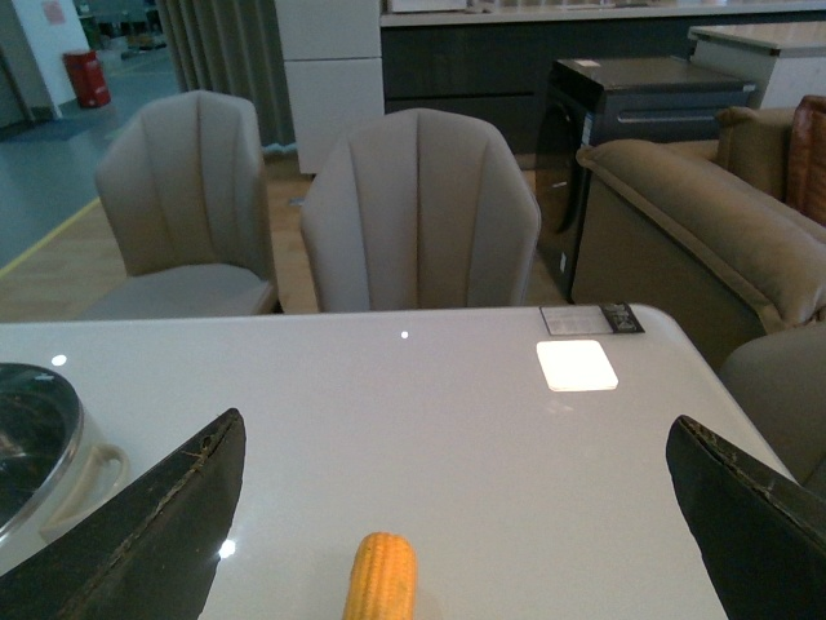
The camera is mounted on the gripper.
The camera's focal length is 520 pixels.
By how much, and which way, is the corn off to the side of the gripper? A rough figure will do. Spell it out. Left by three centimetres.
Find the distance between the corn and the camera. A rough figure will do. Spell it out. Thirty-seven centimetres.
